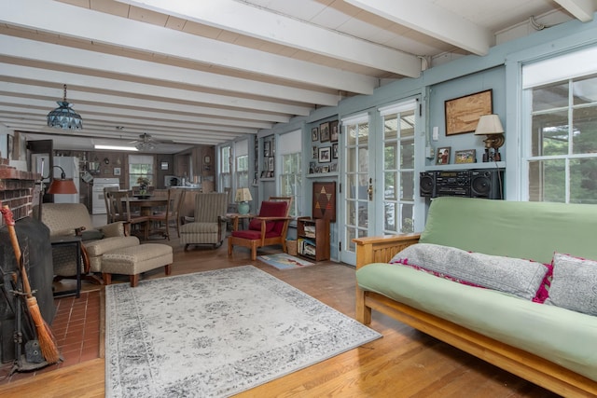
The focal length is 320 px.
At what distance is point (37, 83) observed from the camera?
3.68 meters

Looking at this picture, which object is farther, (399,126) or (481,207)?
(399,126)

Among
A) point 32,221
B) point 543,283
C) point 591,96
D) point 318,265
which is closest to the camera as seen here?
point 543,283

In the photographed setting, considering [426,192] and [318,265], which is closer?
[426,192]

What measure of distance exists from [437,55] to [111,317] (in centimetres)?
391

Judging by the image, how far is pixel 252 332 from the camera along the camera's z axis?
2367 mm

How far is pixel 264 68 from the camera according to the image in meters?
3.15

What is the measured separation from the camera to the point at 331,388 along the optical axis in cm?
174

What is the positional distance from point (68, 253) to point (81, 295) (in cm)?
48

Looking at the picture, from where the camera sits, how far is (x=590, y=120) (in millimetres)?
2283

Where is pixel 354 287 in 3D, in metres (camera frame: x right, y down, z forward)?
(0.60, 0.95, 3.45)

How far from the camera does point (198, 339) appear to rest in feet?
7.41

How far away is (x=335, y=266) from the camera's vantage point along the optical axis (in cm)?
438

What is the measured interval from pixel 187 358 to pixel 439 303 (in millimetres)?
1576

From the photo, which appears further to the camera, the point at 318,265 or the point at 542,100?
the point at 318,265

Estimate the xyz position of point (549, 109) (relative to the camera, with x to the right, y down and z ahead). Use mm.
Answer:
(1948, -694, 2479)

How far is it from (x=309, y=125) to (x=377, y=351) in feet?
12.9

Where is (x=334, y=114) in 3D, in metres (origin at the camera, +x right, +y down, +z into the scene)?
(0.52, -1.24, 4.66)

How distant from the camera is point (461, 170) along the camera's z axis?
9.75ft

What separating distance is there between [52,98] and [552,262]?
534 centimetres

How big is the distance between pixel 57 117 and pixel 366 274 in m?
3.60

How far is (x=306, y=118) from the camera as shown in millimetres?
5238

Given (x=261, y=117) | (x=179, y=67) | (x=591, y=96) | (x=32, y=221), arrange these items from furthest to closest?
(x=261, y=117) > (x=179, y=67) > (x=32, y=221) > (x=591, y=96)
